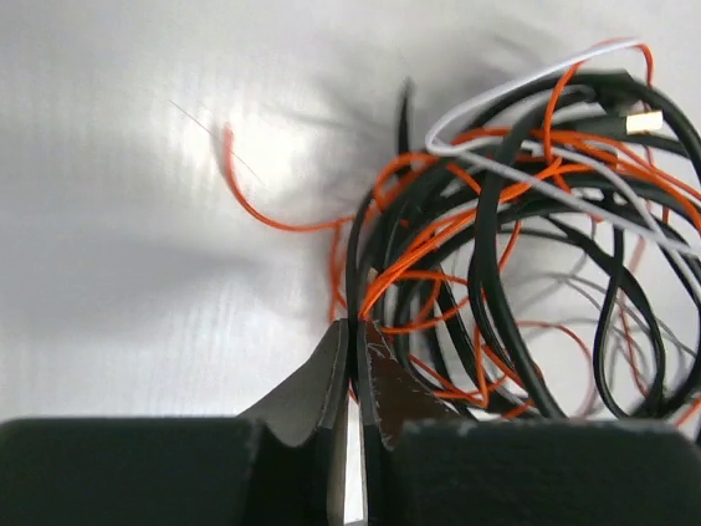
point 495,413 distance from lens ... 19.7 cm.
point 643,110 depth estimate ... 16.1 cm.
camera depth of point 682,325 ... 32.7 cm.
point 60,137 observed depth ... 13.9 cm.
foreground pick, point 230,516 vs point 41,108 ... Point 230,516.
real distance point 60,137 to point 682,325 ... 37.1 cm.
lens-to-point 614,8 distance ... 22.1 cm.
